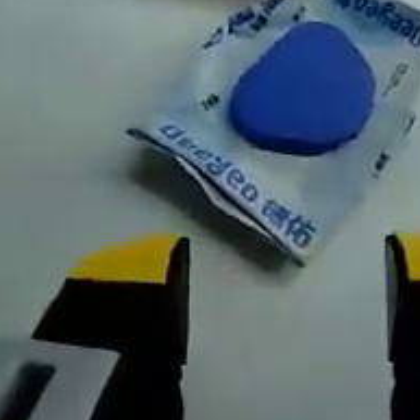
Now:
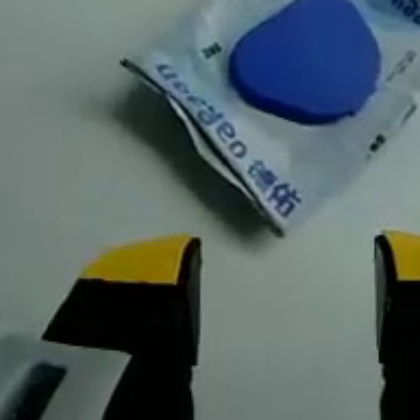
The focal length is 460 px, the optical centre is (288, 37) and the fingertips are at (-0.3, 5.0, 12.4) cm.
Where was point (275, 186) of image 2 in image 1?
[289, 220]
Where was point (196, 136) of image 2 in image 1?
[208, 187]
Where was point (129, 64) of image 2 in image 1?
[135, 132]
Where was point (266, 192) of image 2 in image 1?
[282, 228]
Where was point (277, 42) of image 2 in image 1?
[271, 81]
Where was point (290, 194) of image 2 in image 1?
[305, 225]
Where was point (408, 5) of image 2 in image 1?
[392, 19]
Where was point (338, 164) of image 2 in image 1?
[347, 188]
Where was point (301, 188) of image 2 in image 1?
[314, 217]
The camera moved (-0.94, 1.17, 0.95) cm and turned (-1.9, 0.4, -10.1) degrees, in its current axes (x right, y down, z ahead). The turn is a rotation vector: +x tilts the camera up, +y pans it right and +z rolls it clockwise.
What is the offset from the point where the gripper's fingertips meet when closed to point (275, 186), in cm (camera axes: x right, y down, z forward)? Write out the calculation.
Match in image 1: (289, 220)
Lens distortion: large, but it has little effect on this depth
With the camera's turn undone = (289, 220) rotated by (1.9, -0.4, 10.1) degrees = (255, 200)
Parallax in x = 255 - 275 = -20 px
Pixels from centre = 255 - 288 = -33 px
Depth = (focal length * move right - pixels from centre * move ahead) / parallax = (460 * (-0.94) - (-33) * 0.95) / (-20) = (-432.4 - (-31.35)) / (-20) = -401.05 / (-20) = 20.1 cm
Right of the camera ≈ -0.6 cm
Down from the camera ≈ 6.8 cm
Offset = (right, down, depth) - fingertips = (-0.6, 6.8, 20.1) - (-0.3, 5.0, 12.4) = (-0.3, 1.8, 7.7) cm
If I closed now, would that point be between the fingertips? no
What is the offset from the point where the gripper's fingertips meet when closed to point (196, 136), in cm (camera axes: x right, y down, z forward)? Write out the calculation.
Match in image 1: (208, 187)
Lens distortion: too large to triangulate
Depth by eye ≈ 18.4 cm
Right of the camera ≈ -3.8 cm
Down from the camera ≈ 4.1 cm
Offset = (right, down, depth) - fingertips = (-3.8, 4.1, 18.4) - (-0.3, 5.0, 12.4) = (-3.5, -0.9, 6.0) cm
If I closed now, would that point be between the fingertips? no
